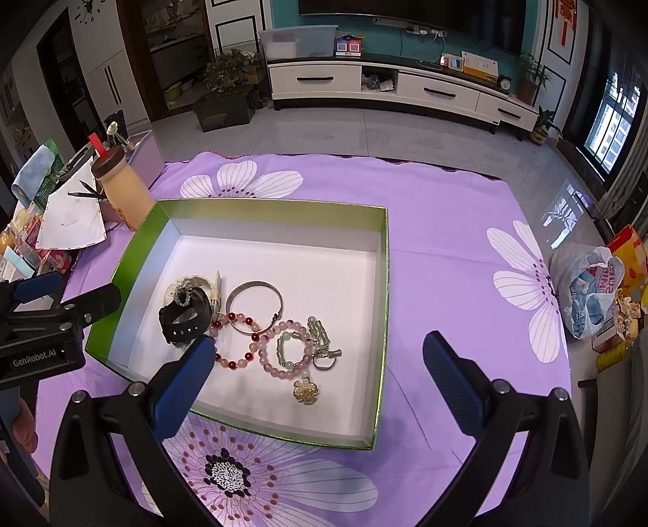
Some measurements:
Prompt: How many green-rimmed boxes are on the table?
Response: There is one green-rimmed box.

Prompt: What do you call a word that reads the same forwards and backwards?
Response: A palindrome

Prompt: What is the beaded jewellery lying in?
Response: It is lying in the open white box with a green rim.

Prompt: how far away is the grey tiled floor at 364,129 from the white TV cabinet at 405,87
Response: 46.9 centimetres

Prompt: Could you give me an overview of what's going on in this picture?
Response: A shallow open box holding bracelets and other jewellery sits on a table covered with a purple floral cloth, with black and blue gripper parts reaching in from the edges. Behind the table is a living area with a tiled floor, a long white TV cabinet and some potted plants. Stationery and other clutter stand on the left, and bags of goods are on the right.

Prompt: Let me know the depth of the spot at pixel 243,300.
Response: 26.3 centimetres

